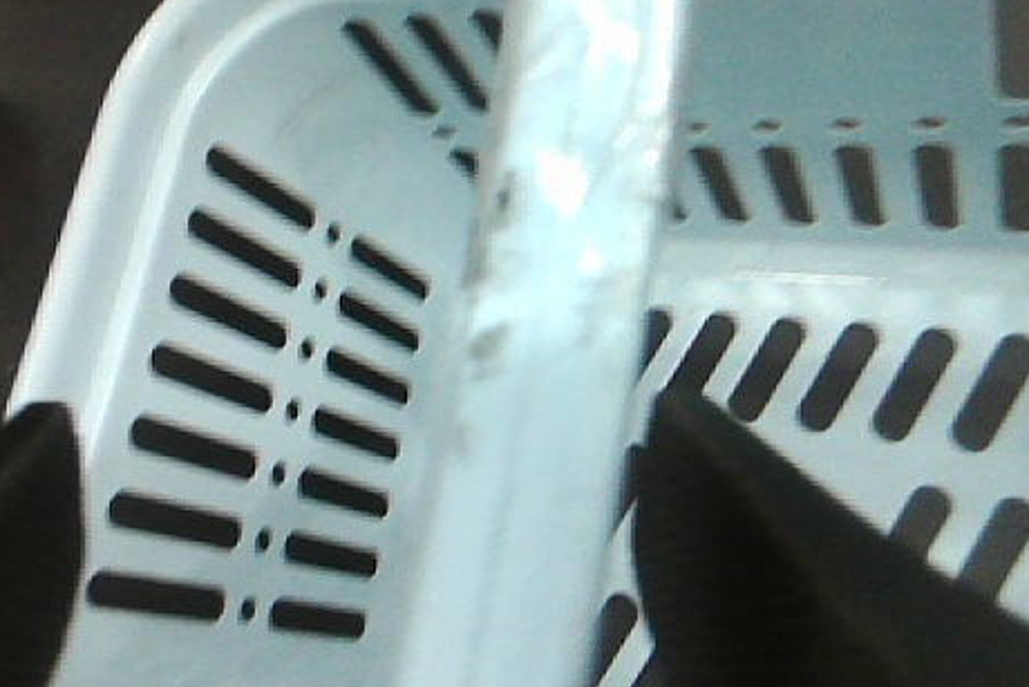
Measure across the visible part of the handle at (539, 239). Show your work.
Physical size ≈ 1.5 cm
Endpoints: (475, 228), (649, 259)
Size in the image = √((649 − 475)² + (259 − 228)²) = 177 px
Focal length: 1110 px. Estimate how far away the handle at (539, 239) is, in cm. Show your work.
Distance from the camera = focal length × physical size / size in the image = 1110 × 1.5 / 177 = 9.4 cm
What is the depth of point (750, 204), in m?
0.288
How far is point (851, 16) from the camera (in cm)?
20.4
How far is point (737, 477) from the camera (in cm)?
9.5
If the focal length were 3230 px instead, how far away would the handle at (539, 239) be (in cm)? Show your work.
Distance from the camera = focal length × physical size / size in the image = 3230 × 1.5 / 177 = 27.4 cm
